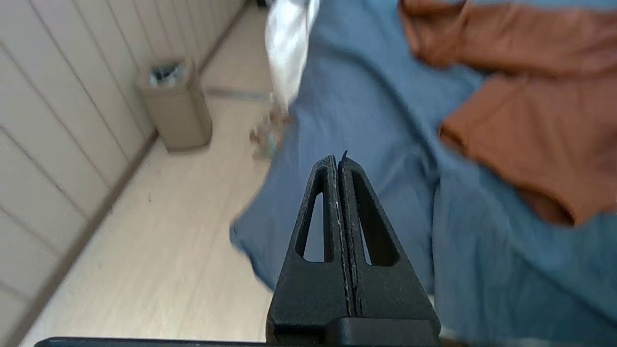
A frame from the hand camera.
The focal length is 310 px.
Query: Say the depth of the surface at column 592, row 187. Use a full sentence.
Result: The surface at column 592, row 187 is at a depth of 28.4 cm.
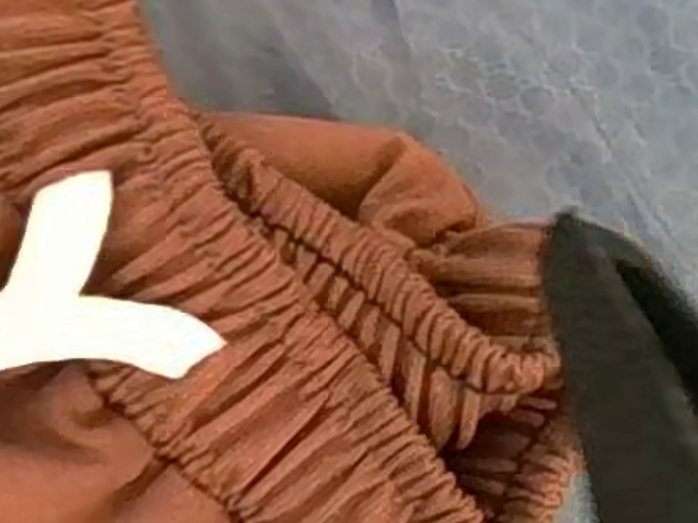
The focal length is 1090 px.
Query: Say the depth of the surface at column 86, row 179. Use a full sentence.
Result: The surface at column 86, row 179 is at a depth of 17.6 cm.
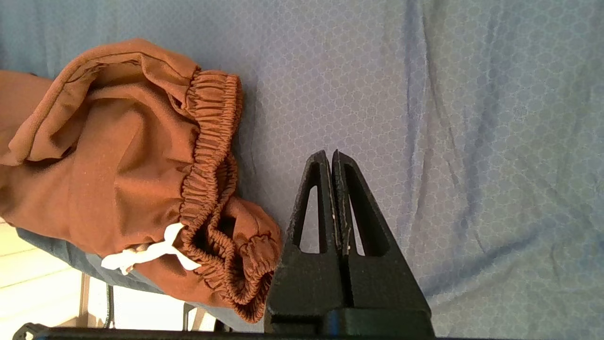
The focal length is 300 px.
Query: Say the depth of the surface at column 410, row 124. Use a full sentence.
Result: The surface at column 410, row 124 is at a depth of 21.7 cm.
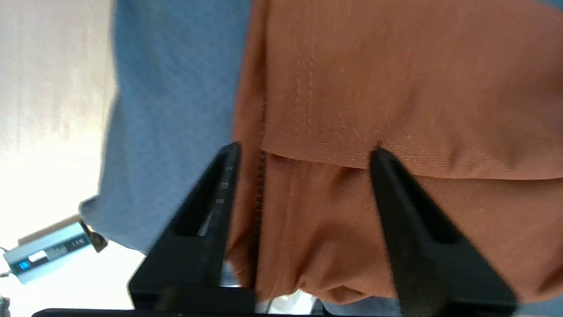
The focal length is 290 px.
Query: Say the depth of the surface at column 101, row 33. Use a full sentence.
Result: The surface at column 101, row 33 is at a depth of 69.9 cm.
